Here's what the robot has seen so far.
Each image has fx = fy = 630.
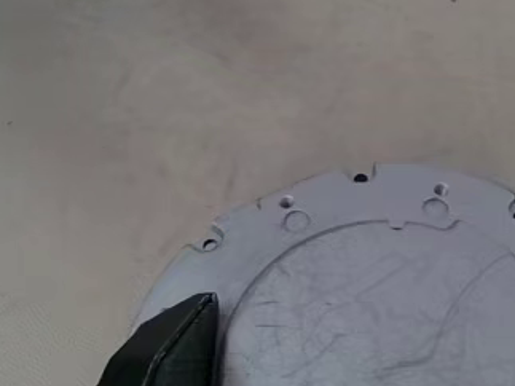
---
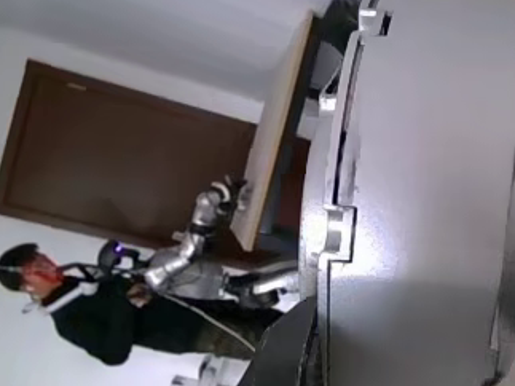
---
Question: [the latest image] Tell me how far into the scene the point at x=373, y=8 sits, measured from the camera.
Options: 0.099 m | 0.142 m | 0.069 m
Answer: 0.099 m

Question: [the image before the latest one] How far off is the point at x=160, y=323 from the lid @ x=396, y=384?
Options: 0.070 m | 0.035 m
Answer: 0.035 m

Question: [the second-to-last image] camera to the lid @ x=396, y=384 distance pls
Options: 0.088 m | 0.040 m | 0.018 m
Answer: 0.088 m

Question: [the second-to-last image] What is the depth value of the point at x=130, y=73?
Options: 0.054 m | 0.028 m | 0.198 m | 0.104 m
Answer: 0.198 m

